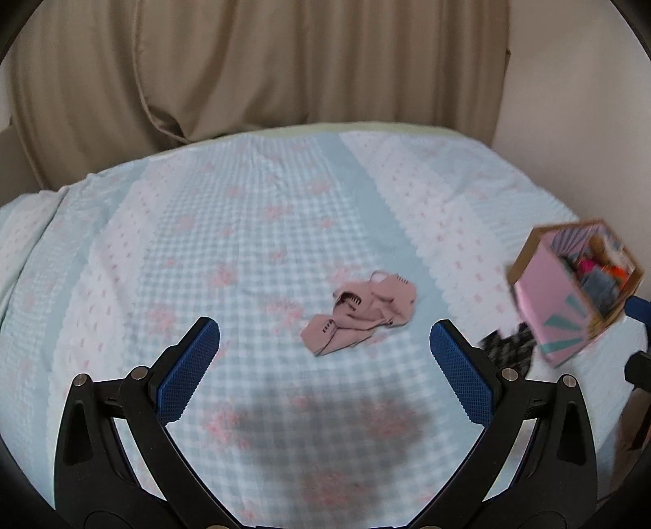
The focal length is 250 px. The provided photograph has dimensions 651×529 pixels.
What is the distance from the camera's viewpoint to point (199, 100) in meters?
0.61

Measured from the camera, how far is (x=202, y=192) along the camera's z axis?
0.46 metres

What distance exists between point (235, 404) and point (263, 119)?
0.80 m

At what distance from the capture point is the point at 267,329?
0.26 meters

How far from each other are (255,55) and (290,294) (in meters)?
0.72

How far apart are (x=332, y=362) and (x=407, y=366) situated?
8.1 centimetres

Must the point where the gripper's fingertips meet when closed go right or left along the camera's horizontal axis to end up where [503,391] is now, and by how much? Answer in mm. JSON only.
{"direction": "right", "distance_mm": 56}

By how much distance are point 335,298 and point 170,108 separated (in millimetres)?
741

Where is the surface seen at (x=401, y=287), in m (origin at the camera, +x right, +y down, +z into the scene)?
(0.092, 0.045, 0.295)

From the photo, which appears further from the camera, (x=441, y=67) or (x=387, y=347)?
(x=441, y=67)

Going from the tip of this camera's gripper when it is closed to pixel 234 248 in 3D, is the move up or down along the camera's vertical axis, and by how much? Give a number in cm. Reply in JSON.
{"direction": "up", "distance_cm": 3.7}

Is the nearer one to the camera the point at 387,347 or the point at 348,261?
the point at 387,347

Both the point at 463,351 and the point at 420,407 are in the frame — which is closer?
the point at 463,351

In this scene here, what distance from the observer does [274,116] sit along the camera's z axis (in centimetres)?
74.8

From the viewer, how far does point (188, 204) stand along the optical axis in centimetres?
43.0

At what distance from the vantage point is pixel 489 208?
0.44 m

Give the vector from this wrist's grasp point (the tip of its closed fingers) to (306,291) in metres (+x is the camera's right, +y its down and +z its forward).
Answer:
(-0.023, 0.015, 0.174)

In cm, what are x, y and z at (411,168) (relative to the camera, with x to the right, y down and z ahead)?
(20.0, -19.0, 53.8)

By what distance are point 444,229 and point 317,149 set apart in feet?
1.21

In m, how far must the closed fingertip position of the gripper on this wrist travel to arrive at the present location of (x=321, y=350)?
0.12

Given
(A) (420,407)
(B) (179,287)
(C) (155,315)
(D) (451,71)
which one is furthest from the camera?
(D) (451,71)

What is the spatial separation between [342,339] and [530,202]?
1.922 feet

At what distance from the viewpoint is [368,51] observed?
65.7 cm

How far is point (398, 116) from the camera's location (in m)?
0.86

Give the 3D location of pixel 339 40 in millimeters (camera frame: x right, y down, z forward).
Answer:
(46, -680, 606)

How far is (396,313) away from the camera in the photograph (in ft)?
0.88

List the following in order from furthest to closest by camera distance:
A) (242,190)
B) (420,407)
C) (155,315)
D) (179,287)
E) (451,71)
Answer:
(451,71), (242,190), (179,287), (155,315), (420,407)
